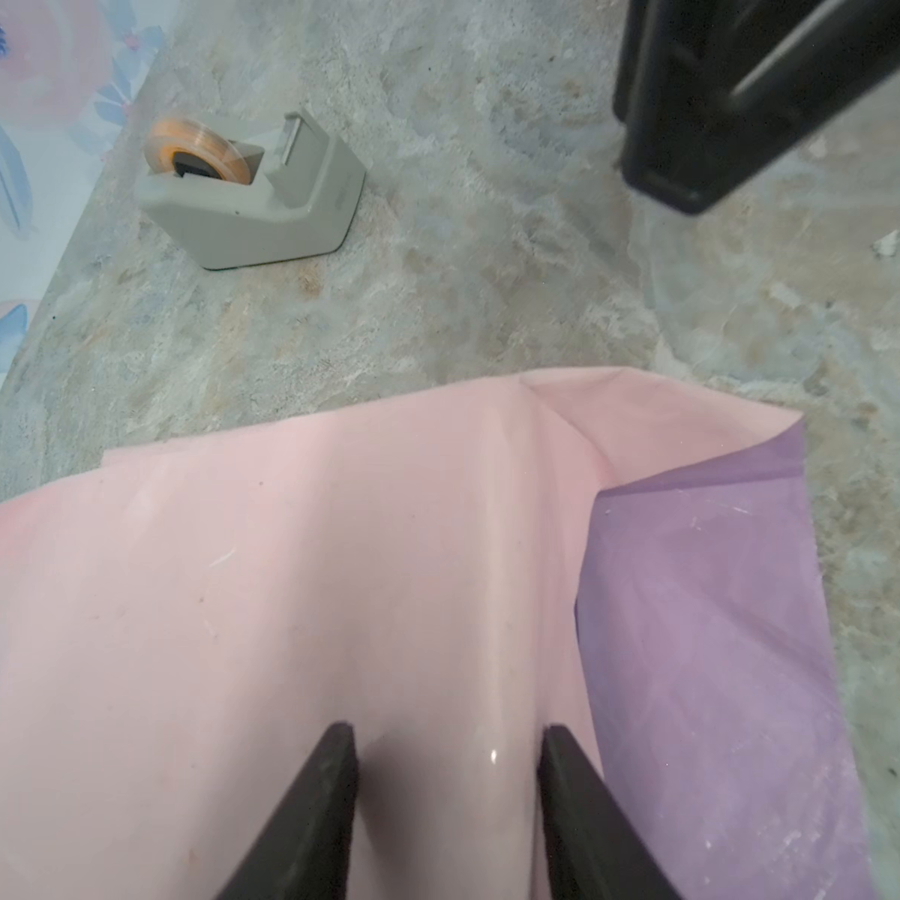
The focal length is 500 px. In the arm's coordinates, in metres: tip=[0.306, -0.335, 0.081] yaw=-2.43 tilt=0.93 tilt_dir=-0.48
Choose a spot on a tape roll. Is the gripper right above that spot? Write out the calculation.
Tape roll: at (181, 145)
Going straight down, the gripper lands at: (455, 742)
Offset right in the image: about -0.148 m
Offset up in the image: about 0.233 m
Image right, in the arm's axes = (cos(yaw), sin(yaw)) = (cos(-2.43), sin(-2.43)) = (-0.757, -0.653)
Image up, in the arm's axes = (-sin(yaw), cos(yaw)) = (0.653, -0.757)
Move = offset right * image right + offset up * image up = -0.148 * (-0.757, -0.653) + 0.233 * (0.653, -0.757) = (0.264, -0.080) m
New position = tip + move = (0.306, -0.335) + (0.264, -0.080) = (0.570, -0.415) m
Distance to move = sqrt(0.264^2 + (-0.080)^2) = 0.276 m
Lined up (within 0.02 m)? 0.276 >= 0.02, so no
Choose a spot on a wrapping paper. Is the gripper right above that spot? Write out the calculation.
Wrapping paper: at (262, 583)
Going straight down, the gripper lands at: (455, 742)
Offset right in the image: about -0.042 m
Offset up in the image: about 0.030 m
Image right, in the arm's axes = (cos(yaw), sin(yaw)) = (cos(-2.43), sin(-2.43)) = (-0.757, -0.653)
Image up, in the arm's axes = (-sin(yaw), cos(yaw)) = (0.653, -0.757)
Move = offset right * image right + offset up * image up = -0.042 * (-0.757, -0.653) + 0.030 * (0.653, -0.757) = (0.051, 0.005) m
New position = tip + move = (0.306, -0.335) + (0.051, 0.005) = (0.357, -0.330) m
Distance to move = sqrt(0.051^2 + 0.005^2) = 0.051 m
Lined up (within 0.02 m)? 0.051 >= 0.02, so no
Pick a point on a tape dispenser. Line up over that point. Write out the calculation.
Tape dispenser: at (251, 198)
Going straight down, the gripper lands at: (455, 742)
Offset right in the image: about -0.123 m
Offset up in the image: about 0.211 m
Image right, in the arm's axes = (cos(yaw), sin(yaw)) = (cos(-2.43), sin(-2.43)) = (-0.757, -0.653)
Image up, in the arm's axes = (-sin(yaw), cos(yaw)) = (0.653, -0.757)
Move = offset right * image right + offset up * image up = -0.123 * (-0.757, -0.653) + 0.211 * (0.653, -0.757) = (0.231, -0.079) m
New position = tip + move = (0.306, -0.335) + (0.231, -0.079) = (0.537, -0.414) m
Distance to move = sqrt(0.231^2 + (-0.079)^2) = 0.244 m
Lined up already (within 0.02 m)? 0.244 >= 0.02, so no
